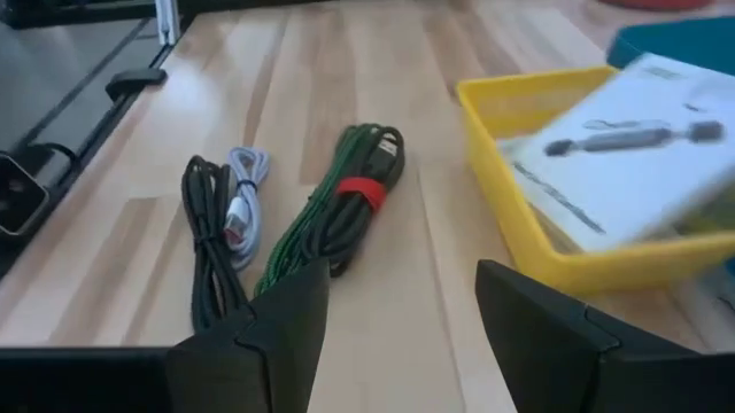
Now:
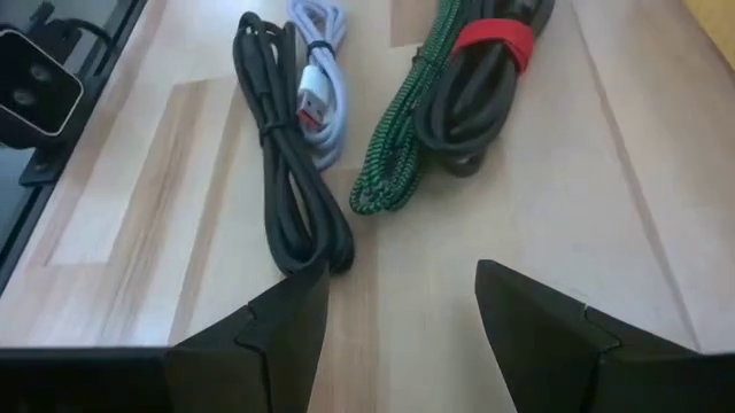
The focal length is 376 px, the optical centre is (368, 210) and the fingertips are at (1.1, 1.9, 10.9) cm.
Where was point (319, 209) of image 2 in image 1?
[231, 298]
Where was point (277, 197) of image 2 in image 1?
[201, 290]
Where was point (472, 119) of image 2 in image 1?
[338, 241]
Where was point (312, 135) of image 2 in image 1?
[234, 246]
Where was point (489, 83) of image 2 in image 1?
[350, 218]
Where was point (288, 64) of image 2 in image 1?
[222, 194]
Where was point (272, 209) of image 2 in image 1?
[196, 299]
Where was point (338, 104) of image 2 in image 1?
[253, 226]
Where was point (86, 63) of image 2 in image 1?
[54, 177]
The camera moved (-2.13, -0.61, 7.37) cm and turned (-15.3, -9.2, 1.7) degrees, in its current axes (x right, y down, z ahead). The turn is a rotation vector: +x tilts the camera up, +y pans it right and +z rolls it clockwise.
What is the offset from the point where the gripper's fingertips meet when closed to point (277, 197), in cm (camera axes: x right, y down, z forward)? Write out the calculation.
In image 1: (201, 290)
Lens distortion: small
Corrected for the turn = (201, 290) rotated by (15.3, 9.2, -1.7) degrees = (273, 190)
Parallax in y = 190 − 197 = -7 px, too small to triangulate
Depth ≈ 14.6 cm
Right of the camera = (x − centre x) × depth / focal length = (277 − 368) × 14.6 / 376 = -3.5 cm
Down from the camera = (y − centre y) × depth / focal length = (197 − 210) × 14.6 / 376 = -0.5 cm
From the fingertips = (right, down, depth) − fingertips = (-3.5, -0.5, 14.6) − (1.1, 1.9, 10.9) = (-4.6, -2.4, 3.7) cm
Is that point where the fingertips would close? no
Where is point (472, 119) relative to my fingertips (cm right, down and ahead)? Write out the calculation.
In image 1: (338, 241)
Lens distortion: small
Corrected for the turn = (338, 241) rotated by (15.3, 9.2, -1.7) degrees = (398, 139)
Parallax in x = 398 − 472 = -74 px
Pixels from centre = 398 − 368 = 30 px
Depth = (focal length × move right − pixels from centre × move ahead) / parallax = (376 × (-2.13) − 30 × 7.37) / (-74) = (-800.88 − 221.1) / (-74) = -1021.98 / (-74) = 13.8 cm
Right of the camera = (x − centre x) × depth / focal length = (472 − 368) × 13.8 / 376 = 3.8 cm
Down from the camera = (y − centre y) × depth / focal length = (119 − 210) × 13.8 / 376 = -3.3 cm
From the fingertips = (right, down, depth) − fingertips = (3.8, -3.3, 13.8) − (1.1, 1.9, 10.9) = (2.7, -5.2, 2.9) cm
Is that point where the fingertips would close? no
